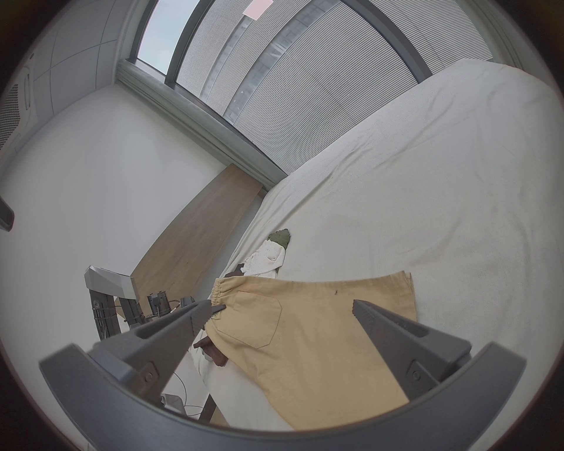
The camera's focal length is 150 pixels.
Question: What's the range from the camera to the spot at <288, 154>, in m?
Answer: 1.284 metres

Question: What depth does the camera see the spot at <346, 348> at, in m?
Answer: 0.184 metres

Question: Please report the distance between the lens and the spot at <348, 250>. Use m.
Answer: 0.317 metres

Question: Along the viewing direction, how far away is the spot at <285, 94>, in m?
Answer: 0.919 metres

Question: How far does the spot at <318, 125> lie from the point of view of this shot, in m?
Answer: 1.024 metres

Question: What depth does the camera see the spot at <234, 227> at, in m?
Answer: 1.165 metres

